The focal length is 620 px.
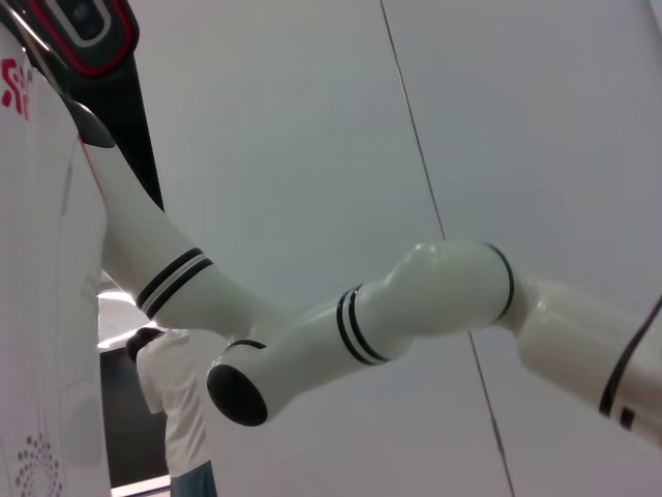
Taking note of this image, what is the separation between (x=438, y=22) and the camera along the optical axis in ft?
3.250

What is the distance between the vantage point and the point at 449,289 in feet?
1.456

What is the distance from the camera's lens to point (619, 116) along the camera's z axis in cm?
93.4

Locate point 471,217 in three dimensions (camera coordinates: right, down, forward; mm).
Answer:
(198, -48, 932)

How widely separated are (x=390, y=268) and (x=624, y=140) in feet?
1.281

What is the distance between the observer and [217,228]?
963mm

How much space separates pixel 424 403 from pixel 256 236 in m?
0.349

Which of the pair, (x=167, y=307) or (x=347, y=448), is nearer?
(x=167, y=307)

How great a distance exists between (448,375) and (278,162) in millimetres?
411

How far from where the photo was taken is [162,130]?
100.9 cm

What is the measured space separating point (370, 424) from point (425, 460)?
88 mm

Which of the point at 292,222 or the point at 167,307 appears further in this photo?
the point at 292,222

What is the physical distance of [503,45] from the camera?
3.191 ft

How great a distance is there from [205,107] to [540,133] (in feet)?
1.715

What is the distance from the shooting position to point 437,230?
933 mm

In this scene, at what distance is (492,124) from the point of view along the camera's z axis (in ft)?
3.132

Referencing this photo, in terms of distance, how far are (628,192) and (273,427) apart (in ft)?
2.008

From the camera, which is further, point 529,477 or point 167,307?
point 529,477

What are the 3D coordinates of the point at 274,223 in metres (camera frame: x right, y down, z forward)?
(-0.097, -0.041, 0.957)

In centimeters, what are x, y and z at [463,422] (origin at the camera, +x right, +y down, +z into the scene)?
(17.5, 24.0, 87.4)

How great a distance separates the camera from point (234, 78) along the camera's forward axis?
101.3 centimetres
